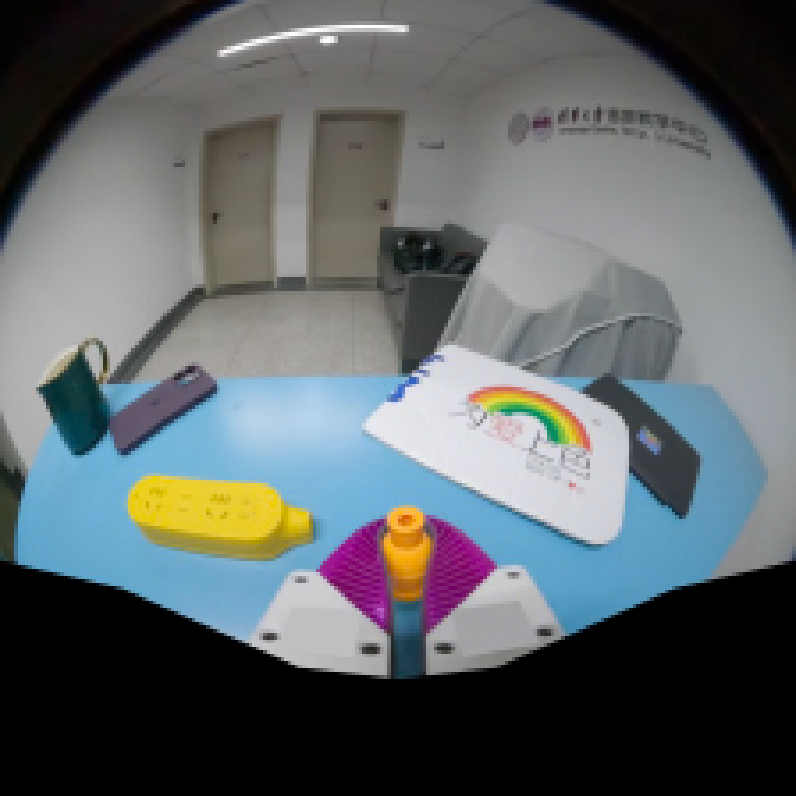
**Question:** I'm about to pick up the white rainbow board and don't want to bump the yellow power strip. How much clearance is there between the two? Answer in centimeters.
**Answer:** 11.2

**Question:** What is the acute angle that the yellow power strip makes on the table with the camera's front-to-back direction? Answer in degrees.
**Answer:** 78

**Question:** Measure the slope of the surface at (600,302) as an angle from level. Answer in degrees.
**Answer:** 73

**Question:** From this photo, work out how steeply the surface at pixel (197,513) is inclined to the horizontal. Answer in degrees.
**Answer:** 1

